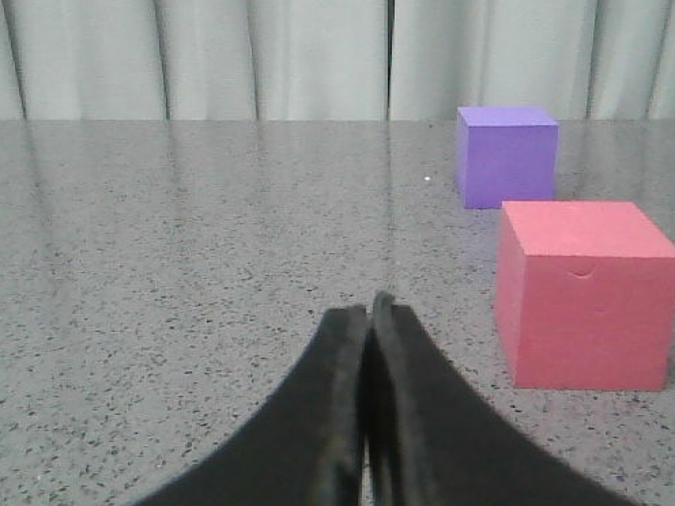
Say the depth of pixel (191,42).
approx. 0.707 metres

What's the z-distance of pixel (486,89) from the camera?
approx. 0.704 metres

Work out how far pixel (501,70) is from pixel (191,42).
approx. 0.333 metres

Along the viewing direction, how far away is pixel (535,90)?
approx. 0.697 metres

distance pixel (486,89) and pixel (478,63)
approx. 0.030 metres

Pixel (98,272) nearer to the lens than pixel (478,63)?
yes

